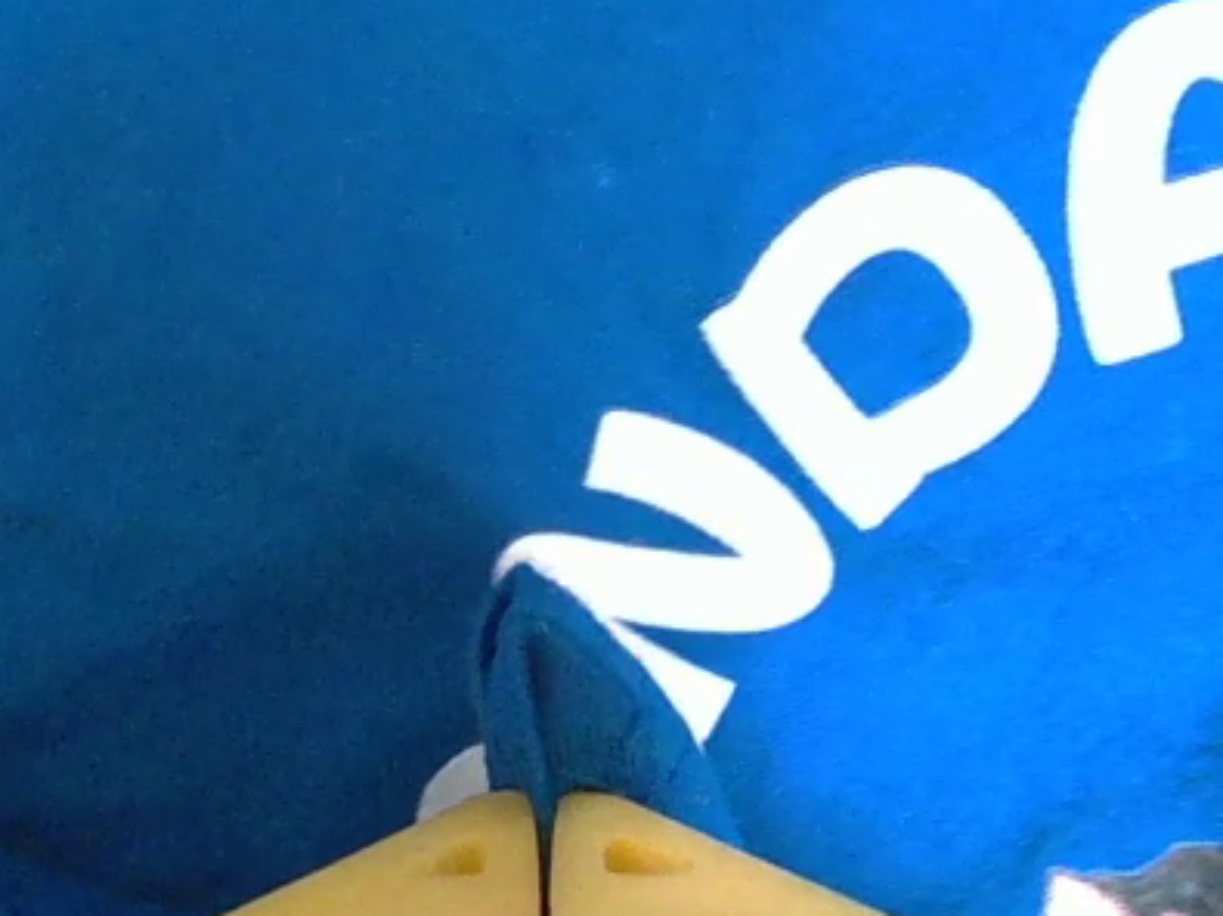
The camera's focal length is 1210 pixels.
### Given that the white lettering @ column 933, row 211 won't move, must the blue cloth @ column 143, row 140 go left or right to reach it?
Right.

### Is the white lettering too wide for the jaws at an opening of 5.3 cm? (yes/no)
No.

